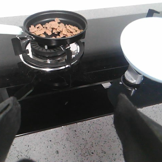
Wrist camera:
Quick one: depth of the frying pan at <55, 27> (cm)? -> 41.7cm
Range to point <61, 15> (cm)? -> 47.9cm
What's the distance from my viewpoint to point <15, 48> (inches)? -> 16.2in
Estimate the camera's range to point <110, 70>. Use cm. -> 42.9cm
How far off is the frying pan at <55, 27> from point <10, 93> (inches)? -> 7.7in
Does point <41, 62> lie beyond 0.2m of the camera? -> yes
